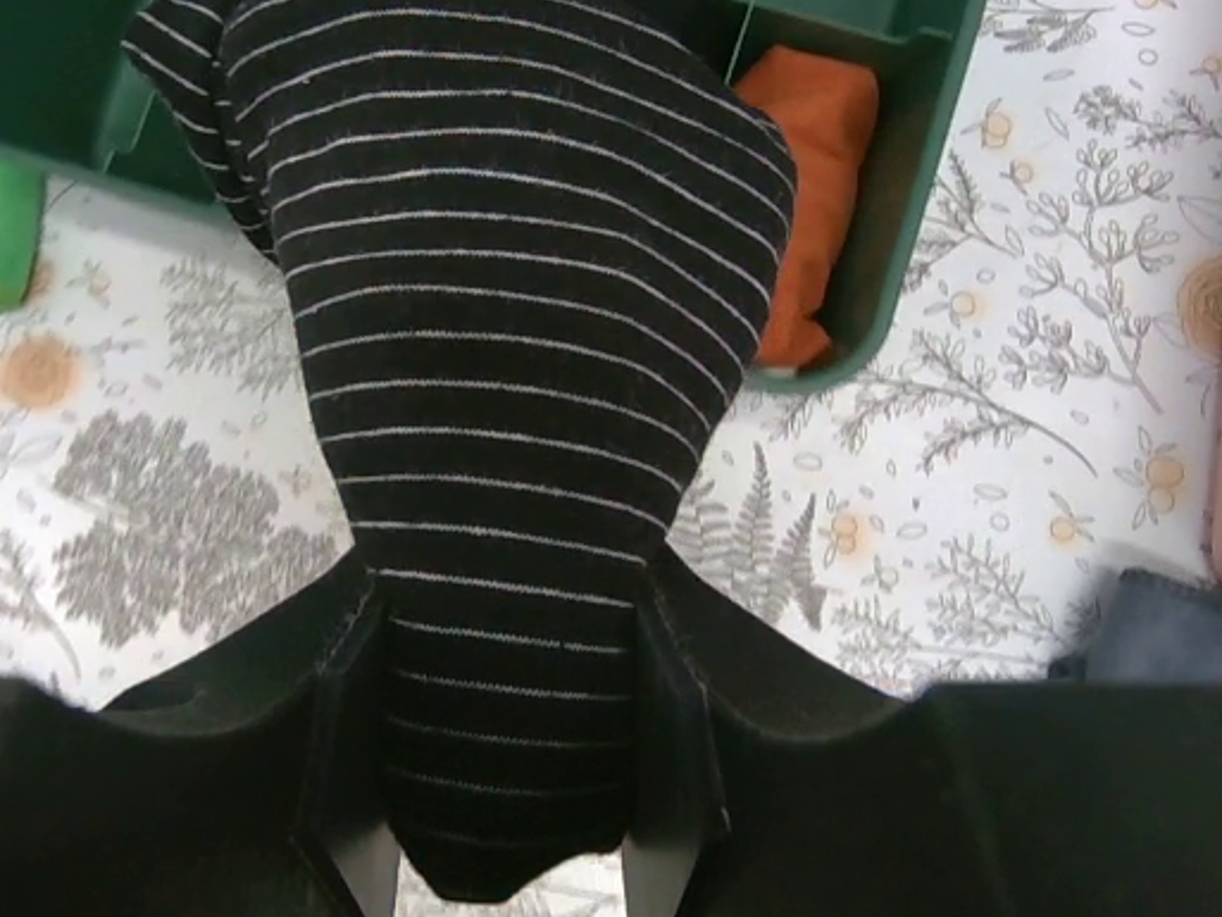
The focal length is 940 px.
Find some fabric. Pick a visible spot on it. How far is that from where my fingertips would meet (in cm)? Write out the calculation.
Where the fingertips would meet: pixel (513, 524), depth ≈ 14.9 cm
Fabric: pixel (518, 208), depth ≈ 10.3 cm
Ahead = object depth - fingertip depth = 10.3 - 14.9 = -4.6 cm
Right of the fingertips ≈ 0.1 cm
Down from the fingertips ≈ -4.1 cm
Distance = √(ahead² + right² + down²) = √((-4.6)² + 0.1² + (-4.1)²) = 6.2 cm
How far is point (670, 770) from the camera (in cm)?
8.6
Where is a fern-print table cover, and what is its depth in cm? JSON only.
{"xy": [58, 489], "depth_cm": 36.7}
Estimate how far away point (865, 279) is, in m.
0.286
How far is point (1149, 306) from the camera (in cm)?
34.2
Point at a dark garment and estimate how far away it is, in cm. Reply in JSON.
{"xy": [1166, 632], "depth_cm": 31.5}
